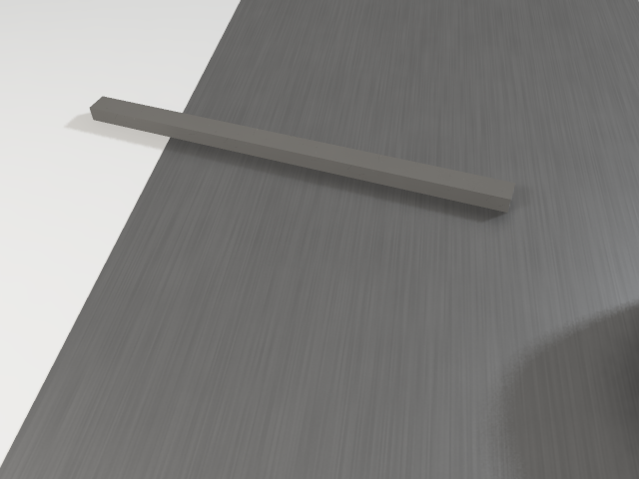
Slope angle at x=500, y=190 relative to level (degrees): 0
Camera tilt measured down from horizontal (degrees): 44
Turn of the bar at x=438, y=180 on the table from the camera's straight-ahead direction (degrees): 66
